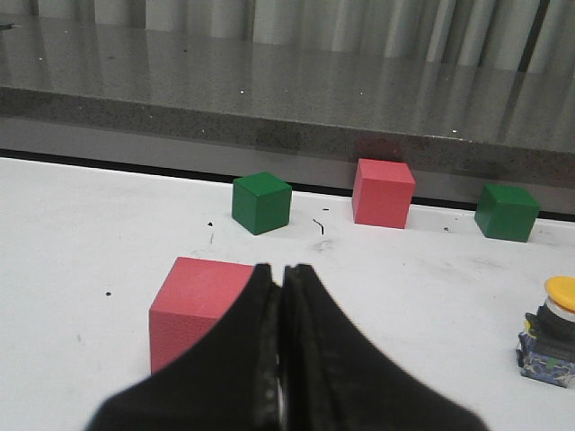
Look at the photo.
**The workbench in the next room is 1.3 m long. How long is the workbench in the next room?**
The workbench in the next room is 1.3 m long.

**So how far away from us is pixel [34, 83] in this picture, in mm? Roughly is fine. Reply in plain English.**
576mm, roughly.

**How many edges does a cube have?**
Twelve edges

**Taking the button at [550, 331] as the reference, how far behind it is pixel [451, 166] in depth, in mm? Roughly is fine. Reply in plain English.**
My estimate is 234mm.

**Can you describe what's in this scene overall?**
Red and green blocks sit spread out on a white surface, with a yellow-topped black and grey object at the right edge. A dark, blurry gripper reaches in from the bottom, and a grey band runs across the background.

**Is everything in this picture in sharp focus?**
No, the gripper up close is blurry

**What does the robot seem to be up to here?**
Probably picking up or arranging blocks

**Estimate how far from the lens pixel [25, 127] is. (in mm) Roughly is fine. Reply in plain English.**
Its depth is about 580mm.

